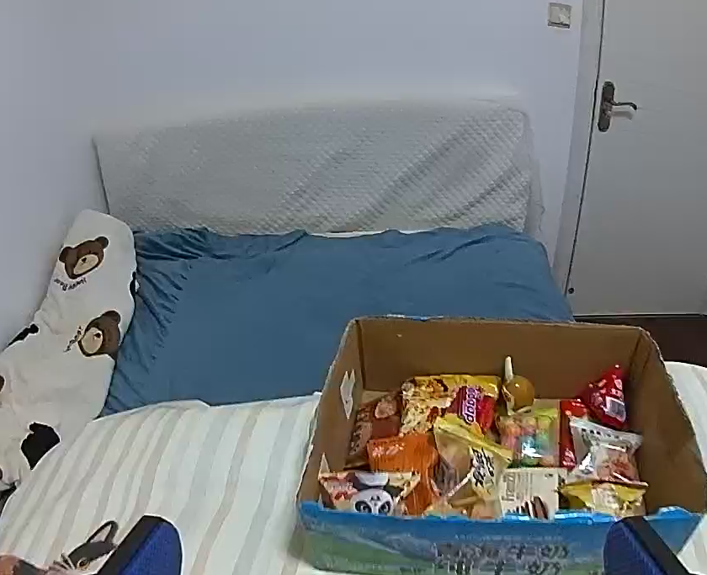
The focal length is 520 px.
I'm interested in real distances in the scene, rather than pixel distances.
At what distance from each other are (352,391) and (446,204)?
1236mm

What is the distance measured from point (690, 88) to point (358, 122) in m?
1.206

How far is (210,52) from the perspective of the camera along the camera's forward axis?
151.1cm

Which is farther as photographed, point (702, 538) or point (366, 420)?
point (366, 420)

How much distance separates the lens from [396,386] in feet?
1.909

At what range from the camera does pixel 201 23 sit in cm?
146.2

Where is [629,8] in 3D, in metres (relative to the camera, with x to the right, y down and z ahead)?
(0.888, -0.982, 1.385)

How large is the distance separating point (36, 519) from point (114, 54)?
1532mm

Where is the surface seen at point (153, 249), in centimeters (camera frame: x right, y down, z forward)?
(-65.6, -14.0, 162.2)

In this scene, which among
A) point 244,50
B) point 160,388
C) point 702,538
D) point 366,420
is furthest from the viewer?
point 244,50

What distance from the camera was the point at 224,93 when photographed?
1584 mm

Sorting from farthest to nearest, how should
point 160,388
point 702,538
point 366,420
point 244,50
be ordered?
point 244,50 > point 160,388 > point 366,420 > point 702,538

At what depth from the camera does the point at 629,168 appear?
1682 millimetres

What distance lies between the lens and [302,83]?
1.578 m

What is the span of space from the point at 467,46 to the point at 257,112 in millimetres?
690

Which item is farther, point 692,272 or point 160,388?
point 692,272

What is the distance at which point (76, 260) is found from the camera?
1.307 metres

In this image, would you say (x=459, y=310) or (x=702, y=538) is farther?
(x=459, y=310)

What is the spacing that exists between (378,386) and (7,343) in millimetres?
1049

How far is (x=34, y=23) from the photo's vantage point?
3.862 feet

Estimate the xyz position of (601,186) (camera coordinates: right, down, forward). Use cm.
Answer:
(89.1, -39.6, 172.6)

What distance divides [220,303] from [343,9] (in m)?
0.968

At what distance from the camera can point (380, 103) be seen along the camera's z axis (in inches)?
61.55
